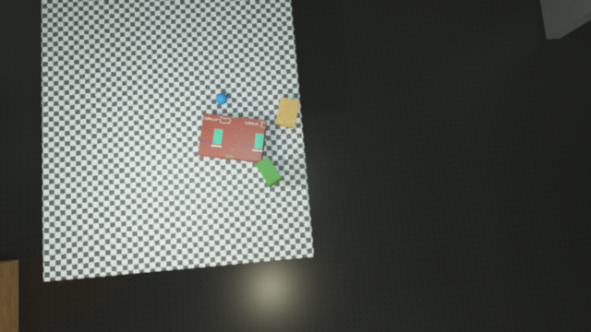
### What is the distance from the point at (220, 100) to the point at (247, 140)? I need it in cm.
17.1

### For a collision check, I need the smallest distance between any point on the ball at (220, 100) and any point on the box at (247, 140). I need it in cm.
4.4

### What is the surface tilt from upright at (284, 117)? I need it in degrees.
90

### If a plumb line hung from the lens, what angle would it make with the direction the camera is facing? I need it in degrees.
7

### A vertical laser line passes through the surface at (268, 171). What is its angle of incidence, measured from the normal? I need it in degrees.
0

